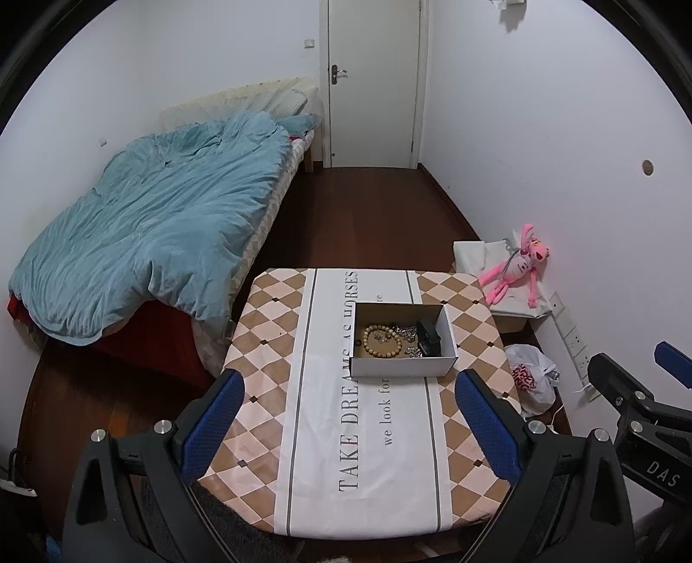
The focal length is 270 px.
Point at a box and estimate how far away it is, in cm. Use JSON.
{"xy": [368, 313], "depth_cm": 50.8}
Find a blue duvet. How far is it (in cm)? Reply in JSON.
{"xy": [167, 223], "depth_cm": 51.9}
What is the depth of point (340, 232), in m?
1.573
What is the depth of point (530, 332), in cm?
95.3
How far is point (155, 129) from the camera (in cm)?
175.7
